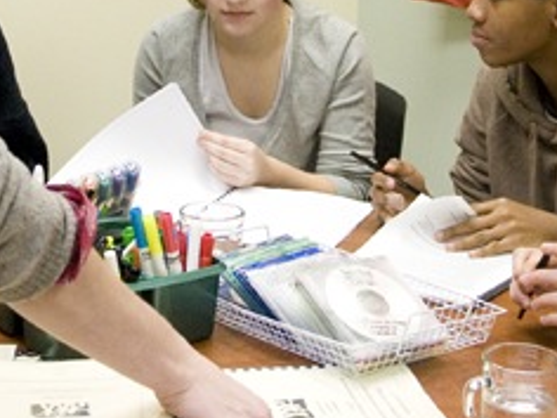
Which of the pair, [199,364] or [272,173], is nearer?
[199,364]

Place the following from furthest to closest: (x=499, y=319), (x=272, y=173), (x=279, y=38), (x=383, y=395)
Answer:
(x=279, y=38)
(x=272, y=173)
(x=499, y=319)
(x=383, y=395)

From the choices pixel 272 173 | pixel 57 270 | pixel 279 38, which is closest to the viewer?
pixel 57 270

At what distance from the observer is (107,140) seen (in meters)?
2.09

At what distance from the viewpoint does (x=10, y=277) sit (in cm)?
105

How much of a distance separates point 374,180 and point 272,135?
1.96 feet

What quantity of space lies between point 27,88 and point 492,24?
4.95 feet

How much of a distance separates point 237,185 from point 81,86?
4.68 feet

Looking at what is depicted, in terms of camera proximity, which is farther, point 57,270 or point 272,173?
point 272,173

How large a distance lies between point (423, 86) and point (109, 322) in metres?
2.66

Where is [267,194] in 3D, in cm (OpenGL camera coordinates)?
(-2, 2, -217)

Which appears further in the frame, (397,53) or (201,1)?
(397,53)

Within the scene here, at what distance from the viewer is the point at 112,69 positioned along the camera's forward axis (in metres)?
3.56

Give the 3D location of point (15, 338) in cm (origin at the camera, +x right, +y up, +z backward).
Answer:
(-31, -15, -156)

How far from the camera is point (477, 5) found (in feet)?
7.79

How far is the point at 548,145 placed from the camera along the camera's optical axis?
235 cm

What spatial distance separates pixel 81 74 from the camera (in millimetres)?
3518

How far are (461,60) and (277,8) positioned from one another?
998 millimetres

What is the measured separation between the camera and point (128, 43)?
11.7ft

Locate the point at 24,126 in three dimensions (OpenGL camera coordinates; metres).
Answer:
(-0.52, 0.17, -2.73)

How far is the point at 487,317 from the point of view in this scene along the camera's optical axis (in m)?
1.59

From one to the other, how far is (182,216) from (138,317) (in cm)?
67

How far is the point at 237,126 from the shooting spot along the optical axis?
105 inches
